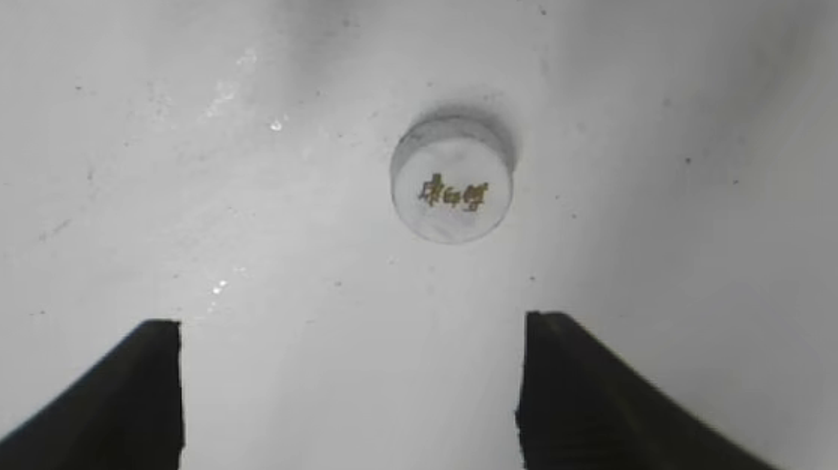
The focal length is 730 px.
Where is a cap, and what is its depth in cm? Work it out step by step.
Location: (452, 177)
Endpoints: (452, 105), (452, 244)
Size in pixels = 244 − 105 = 139 px
Actual size ≈ 3.3 cm
Distance = focal length × actual size ÷ size in pixels = 730 × 3.3 ÷ 139 = 17.3 cm
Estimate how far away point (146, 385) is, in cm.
10.0
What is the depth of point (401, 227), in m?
0.191
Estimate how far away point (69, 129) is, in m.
0.192
